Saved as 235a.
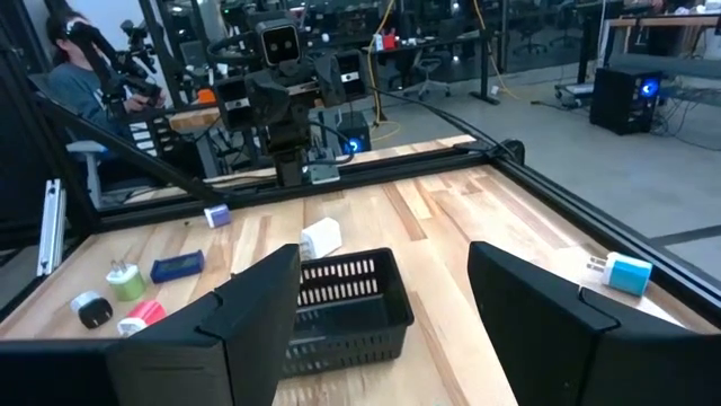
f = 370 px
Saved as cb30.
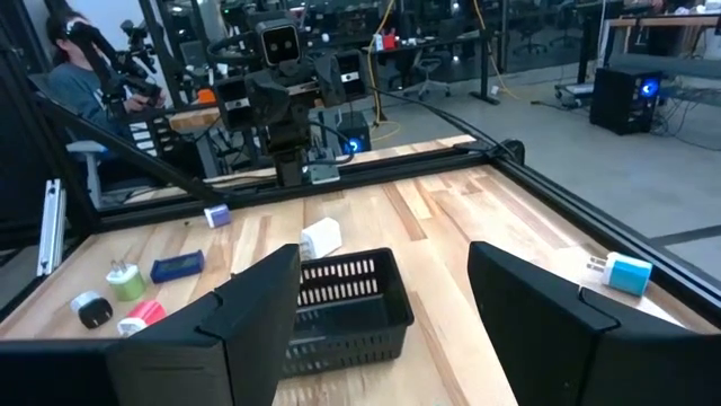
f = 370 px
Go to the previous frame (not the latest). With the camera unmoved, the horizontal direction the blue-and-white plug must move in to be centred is left.
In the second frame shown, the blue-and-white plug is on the right.
